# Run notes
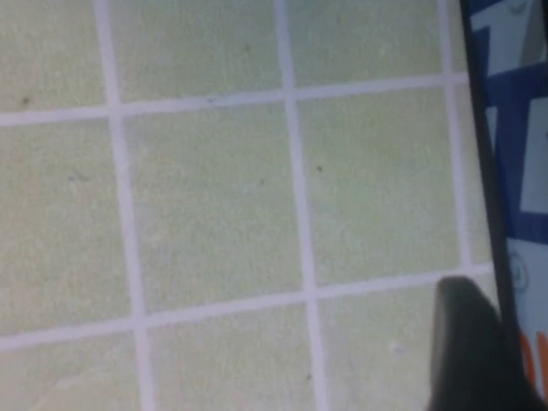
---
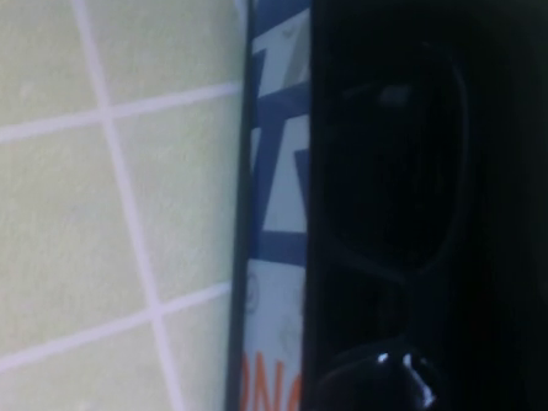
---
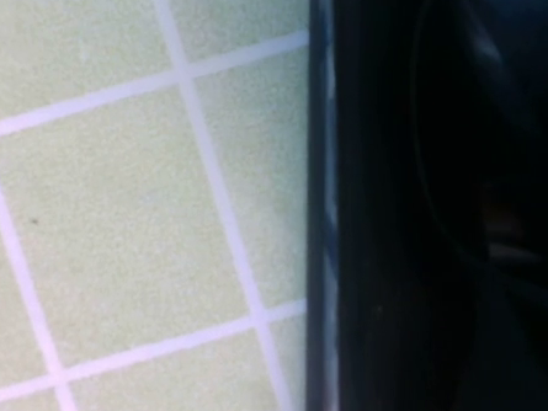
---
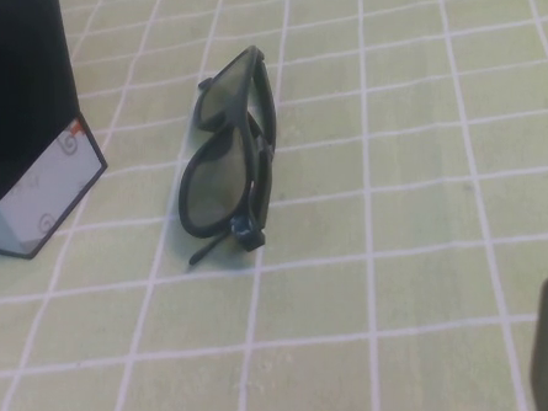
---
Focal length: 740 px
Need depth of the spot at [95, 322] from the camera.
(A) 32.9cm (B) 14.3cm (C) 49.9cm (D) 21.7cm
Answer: A
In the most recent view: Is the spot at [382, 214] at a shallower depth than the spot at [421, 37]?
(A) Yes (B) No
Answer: A
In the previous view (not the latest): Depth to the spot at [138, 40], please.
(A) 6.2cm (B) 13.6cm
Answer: B
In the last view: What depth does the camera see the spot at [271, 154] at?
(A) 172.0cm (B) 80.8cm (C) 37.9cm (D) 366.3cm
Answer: C
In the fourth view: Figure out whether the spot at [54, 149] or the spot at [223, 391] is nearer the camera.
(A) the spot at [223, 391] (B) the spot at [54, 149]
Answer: A
